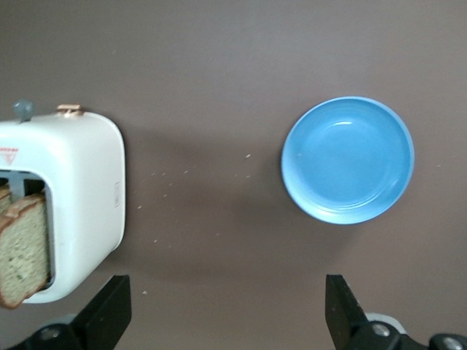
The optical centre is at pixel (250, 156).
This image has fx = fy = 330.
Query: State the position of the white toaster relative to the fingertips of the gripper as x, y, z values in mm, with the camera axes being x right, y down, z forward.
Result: [-192, -34, 241]
